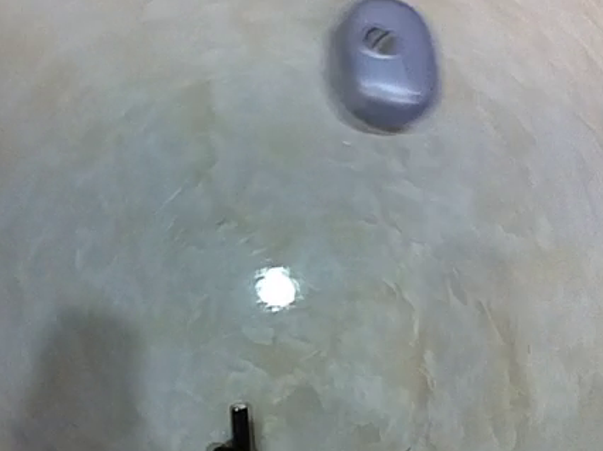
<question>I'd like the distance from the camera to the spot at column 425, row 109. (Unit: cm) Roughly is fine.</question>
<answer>Its depth is about 20 cm.</answer>
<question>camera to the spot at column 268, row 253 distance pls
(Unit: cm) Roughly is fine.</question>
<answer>It's roughly 19 cm from the lens.</answer>
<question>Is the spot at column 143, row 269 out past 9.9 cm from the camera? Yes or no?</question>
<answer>Yes.</answer>
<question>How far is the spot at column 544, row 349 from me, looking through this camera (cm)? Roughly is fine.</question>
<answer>About 21 cm.</answer>
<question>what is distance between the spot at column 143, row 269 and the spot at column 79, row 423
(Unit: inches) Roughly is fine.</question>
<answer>The distance is about 3 in.</answer>
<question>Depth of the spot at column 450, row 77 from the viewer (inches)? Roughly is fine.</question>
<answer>9 in, roughly.</answer>
